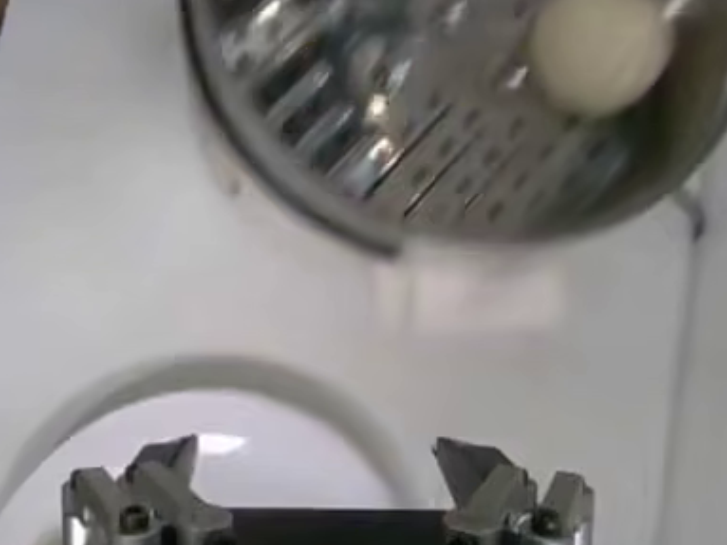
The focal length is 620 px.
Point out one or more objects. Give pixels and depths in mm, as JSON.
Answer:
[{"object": "steamer", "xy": [340, 133], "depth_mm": 349}]

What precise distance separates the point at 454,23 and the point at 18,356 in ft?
1.20

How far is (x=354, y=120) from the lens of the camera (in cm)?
35.2

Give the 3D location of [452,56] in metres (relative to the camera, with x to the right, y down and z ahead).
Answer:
(0.049, -0.123, 0.370)

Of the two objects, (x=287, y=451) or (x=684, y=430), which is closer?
(x=287, y=451)

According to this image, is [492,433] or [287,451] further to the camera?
[492,433]

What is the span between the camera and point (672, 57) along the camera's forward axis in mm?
370

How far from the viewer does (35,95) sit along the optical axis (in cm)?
44.5

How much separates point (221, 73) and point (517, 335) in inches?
13.41

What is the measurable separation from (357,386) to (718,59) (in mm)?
303

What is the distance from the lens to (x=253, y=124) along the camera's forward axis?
0.928 ft

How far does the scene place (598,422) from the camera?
1.742 feet

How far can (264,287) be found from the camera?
0.47m

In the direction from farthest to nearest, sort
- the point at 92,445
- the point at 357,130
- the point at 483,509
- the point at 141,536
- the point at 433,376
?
the point at 433,376 → the point at 92,445 → the point at 357,130 → the point at 483,509 → the point at 141,536

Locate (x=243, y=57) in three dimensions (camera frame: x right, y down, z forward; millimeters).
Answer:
(-66, -116, 338)

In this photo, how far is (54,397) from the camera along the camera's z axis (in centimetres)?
42.2

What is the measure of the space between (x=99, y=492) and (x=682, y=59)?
366mm

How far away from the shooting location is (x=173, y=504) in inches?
5.93
